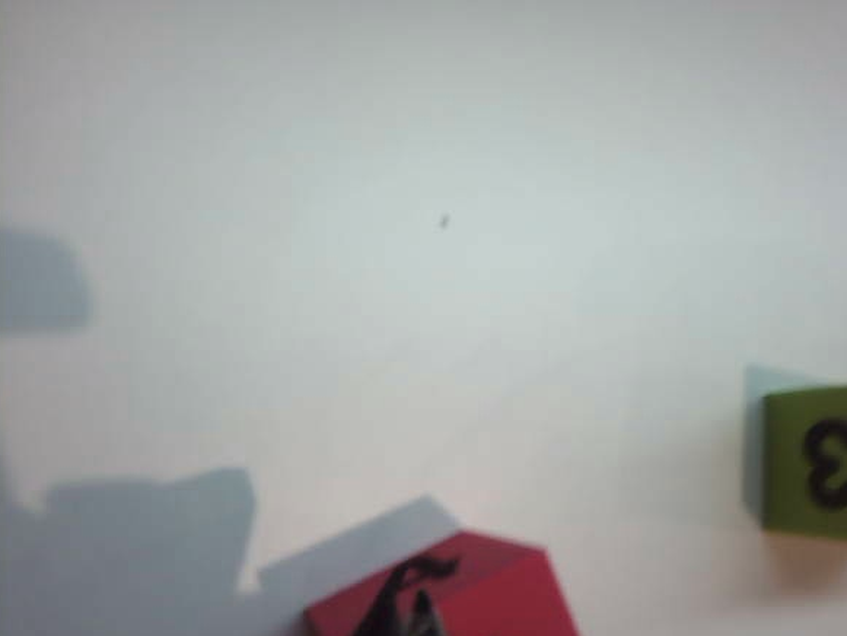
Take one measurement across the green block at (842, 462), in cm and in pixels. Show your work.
Physical size ≈ 4.8 cm
Endpoints: (842, 387), (842, 537)
Size in pixels = 537 - 387 = 150 px
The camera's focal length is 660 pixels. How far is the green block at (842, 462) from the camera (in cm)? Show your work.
Depth = focal length × physical size / size in pixels = 660 × 4.8 / 150 = 21.1 cm
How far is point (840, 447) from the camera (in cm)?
21.4
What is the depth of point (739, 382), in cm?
24.5
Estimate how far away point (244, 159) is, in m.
0.192
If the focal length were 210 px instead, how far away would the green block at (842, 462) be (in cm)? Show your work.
Depth = focal length × physical size / size in pixels = 210 × 4.8 / 150 = 6.7 cm
